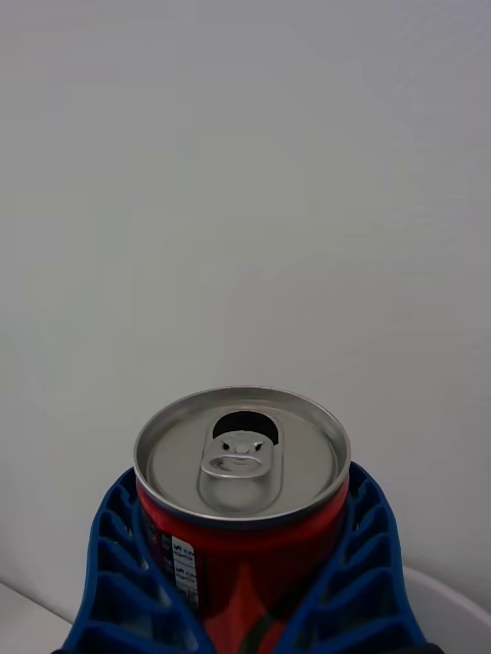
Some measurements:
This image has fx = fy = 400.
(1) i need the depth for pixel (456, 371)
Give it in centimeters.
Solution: I'd say 19.8 cm.
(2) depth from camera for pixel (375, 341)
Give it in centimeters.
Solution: Close to 21.3 cm.
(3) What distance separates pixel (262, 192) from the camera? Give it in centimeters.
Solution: Roughly 22.0 cm from the viewpoint.
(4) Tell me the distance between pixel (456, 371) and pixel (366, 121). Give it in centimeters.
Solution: They're about 12.8 cm apart.
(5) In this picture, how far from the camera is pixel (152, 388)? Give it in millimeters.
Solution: Approximately 309 mm.
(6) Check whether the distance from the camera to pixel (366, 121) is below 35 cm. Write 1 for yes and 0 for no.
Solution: 1
